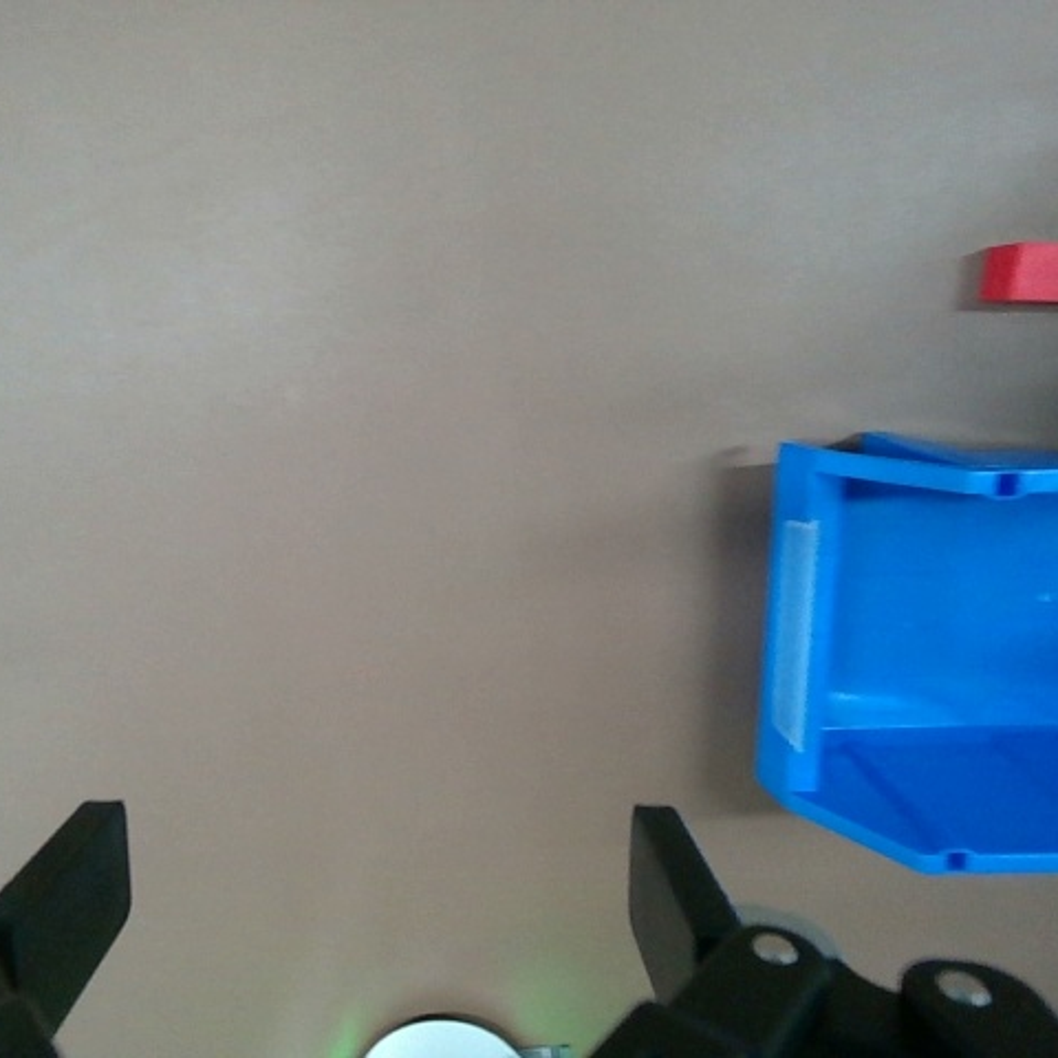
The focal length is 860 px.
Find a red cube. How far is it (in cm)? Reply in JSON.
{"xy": [1030, 270], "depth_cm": 51.5}
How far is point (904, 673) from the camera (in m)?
0.620
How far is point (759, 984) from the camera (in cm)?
9.8
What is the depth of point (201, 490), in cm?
60.5
